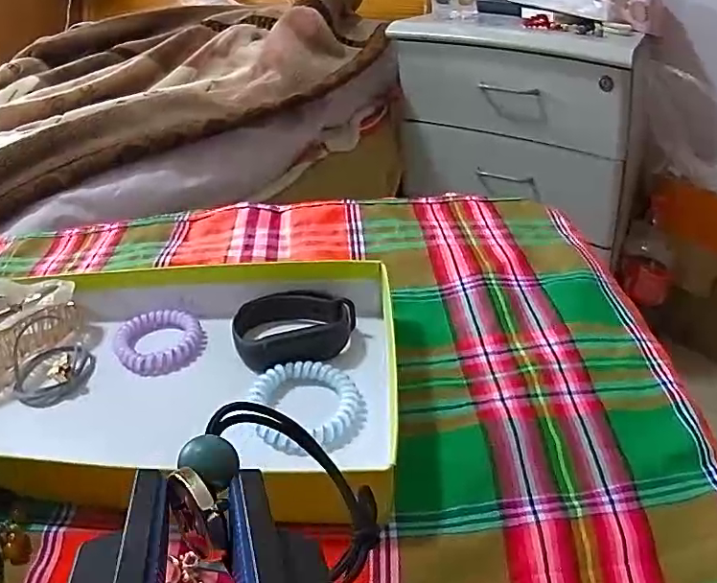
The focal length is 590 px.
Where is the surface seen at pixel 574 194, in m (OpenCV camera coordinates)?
(0.345, -0.152, 0.877)

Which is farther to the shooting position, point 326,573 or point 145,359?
point 145,359

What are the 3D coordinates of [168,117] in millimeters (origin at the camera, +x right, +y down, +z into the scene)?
(-239, -233, 724)

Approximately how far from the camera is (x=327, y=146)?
922 millimetres

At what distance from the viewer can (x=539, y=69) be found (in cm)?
81.3

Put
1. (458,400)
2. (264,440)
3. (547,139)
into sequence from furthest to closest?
(547,139) > (458,400) > (264,440)

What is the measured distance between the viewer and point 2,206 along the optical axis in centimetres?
57.0

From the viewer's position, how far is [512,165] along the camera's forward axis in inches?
35.86

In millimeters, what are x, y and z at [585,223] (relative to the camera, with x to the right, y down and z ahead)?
(366, -109, 889)

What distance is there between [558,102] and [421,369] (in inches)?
26.34

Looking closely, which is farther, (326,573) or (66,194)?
(66,194)

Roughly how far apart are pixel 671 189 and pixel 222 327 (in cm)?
94.9

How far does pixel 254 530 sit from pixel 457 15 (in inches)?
37.54

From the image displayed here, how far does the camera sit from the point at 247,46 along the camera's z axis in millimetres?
1085

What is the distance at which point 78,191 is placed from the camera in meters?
0.617

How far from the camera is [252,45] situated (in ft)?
3.550

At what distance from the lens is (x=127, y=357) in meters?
0.296

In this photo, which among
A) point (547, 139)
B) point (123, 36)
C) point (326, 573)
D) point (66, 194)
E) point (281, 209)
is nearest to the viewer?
point (326, 573)

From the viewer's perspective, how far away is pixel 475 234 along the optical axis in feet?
1.367

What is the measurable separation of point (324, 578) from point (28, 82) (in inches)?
57.36

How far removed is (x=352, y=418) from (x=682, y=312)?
1.025 m

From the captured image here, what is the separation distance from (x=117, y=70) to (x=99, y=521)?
109.4cm

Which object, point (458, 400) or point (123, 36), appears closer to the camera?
point (458, 400)
